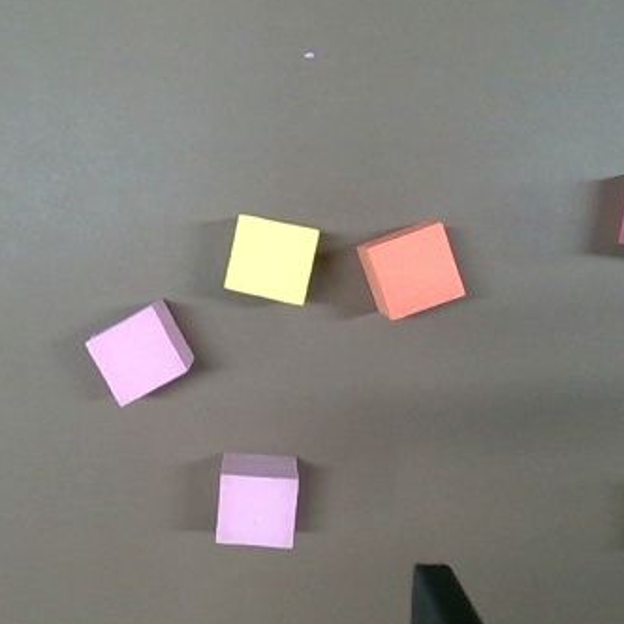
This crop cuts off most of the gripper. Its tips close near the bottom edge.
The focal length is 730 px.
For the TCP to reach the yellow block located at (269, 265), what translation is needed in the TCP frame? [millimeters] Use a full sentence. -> The end effector reaches the yellow block located at (269, 265) with its fingertips after moving 29 mm right, 73 mm up and 408 mm forward.
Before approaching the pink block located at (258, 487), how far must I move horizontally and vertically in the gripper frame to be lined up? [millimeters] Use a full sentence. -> The in-plane displacement from the gripper axis to the pink block located at (258, 487) amounts to 21 mm right and 105 mm down.
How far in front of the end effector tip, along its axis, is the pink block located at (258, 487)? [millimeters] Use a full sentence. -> Moving straight along its axis, the tool tip reaches the level of the pink block located at (258, 487) after 415 mm.
